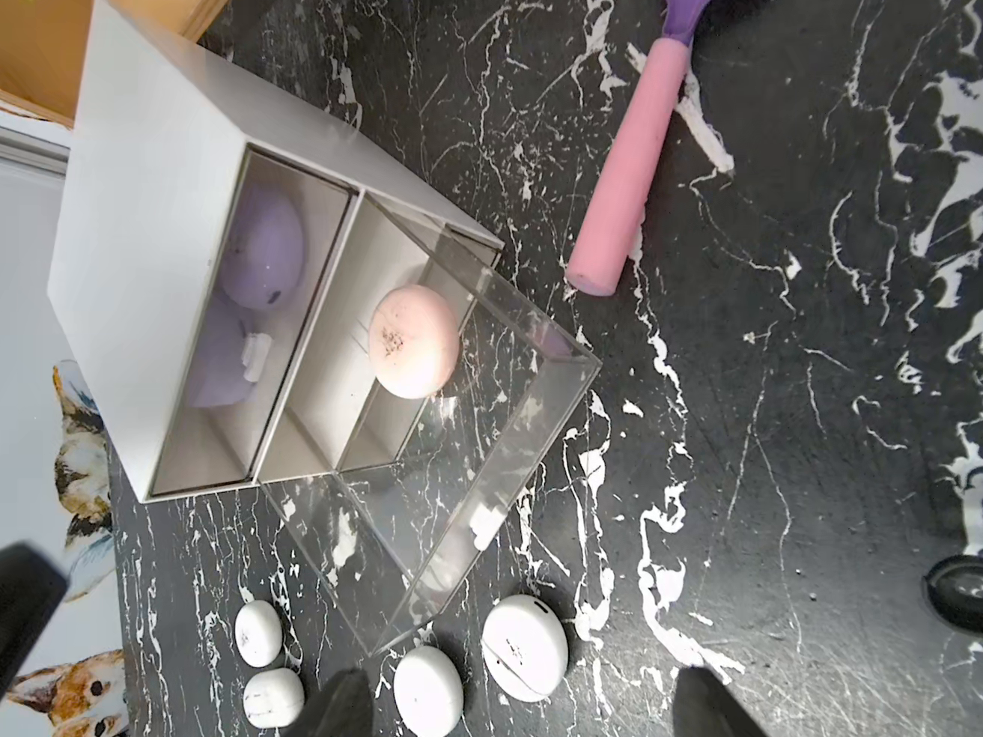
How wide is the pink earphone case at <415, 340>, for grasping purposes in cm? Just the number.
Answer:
4
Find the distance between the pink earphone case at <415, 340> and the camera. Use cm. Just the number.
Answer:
23
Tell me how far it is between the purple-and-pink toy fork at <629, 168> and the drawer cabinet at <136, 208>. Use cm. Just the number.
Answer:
22
